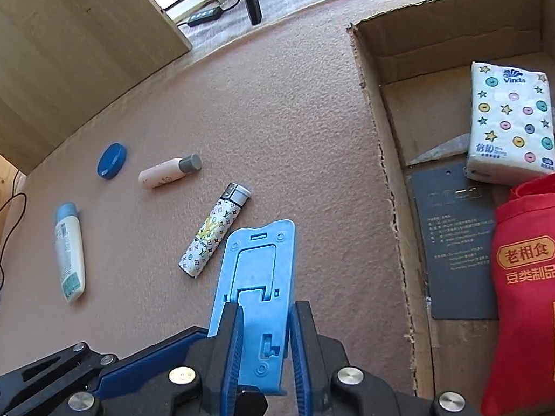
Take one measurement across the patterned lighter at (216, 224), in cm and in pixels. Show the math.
Real size: about 8.2 cm
Endpoints: (186, 272), (242, 185)
Apparent size = sqrt((242 - 186)^2 + (272 - 185)^2) = 103 px
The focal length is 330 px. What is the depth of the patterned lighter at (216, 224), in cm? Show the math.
Depth = focal length * real size / apparent size = 330 * 8.2 / 103 = 26.3 cm
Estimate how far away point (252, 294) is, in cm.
13.5
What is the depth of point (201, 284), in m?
0.26
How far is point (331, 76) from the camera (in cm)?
27.1
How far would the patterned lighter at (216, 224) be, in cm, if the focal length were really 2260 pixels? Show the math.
Depth = focal length * real size / apparent size = 2260 * 8.2 / 103 = 179.9 cm
